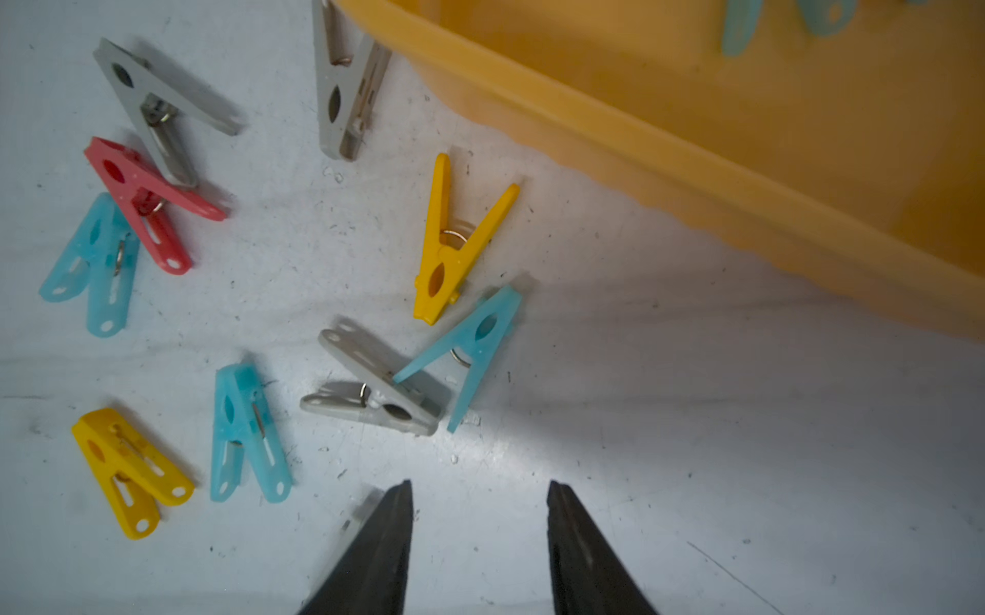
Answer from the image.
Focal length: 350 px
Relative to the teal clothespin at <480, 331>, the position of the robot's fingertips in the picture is lower.
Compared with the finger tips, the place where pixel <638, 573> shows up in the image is lower.
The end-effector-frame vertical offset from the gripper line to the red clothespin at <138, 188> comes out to 6.7 cm up.
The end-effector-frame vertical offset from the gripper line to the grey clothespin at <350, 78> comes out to 10.1 cm up.
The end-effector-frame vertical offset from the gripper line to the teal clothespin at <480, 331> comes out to 2.4 cm up.
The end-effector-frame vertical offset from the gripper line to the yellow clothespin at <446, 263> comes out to 4.6 cm up.
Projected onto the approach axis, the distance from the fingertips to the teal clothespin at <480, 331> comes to 4.7 cm.
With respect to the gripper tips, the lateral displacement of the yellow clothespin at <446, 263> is 1.4 cm left.
